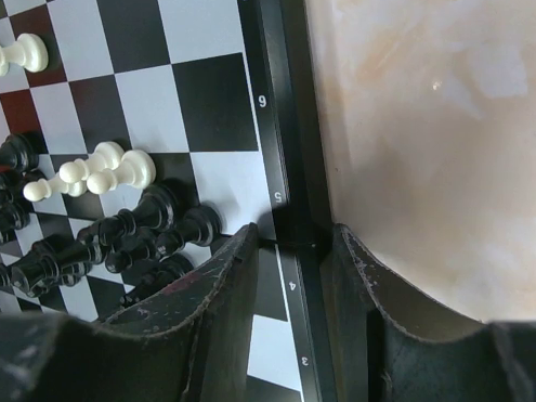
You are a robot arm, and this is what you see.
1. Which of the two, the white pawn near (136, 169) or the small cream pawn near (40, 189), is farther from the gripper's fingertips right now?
the small cream pawn
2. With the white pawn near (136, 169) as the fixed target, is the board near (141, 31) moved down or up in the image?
down
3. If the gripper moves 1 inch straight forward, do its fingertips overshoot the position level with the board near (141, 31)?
no
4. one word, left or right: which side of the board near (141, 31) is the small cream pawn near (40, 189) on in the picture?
left
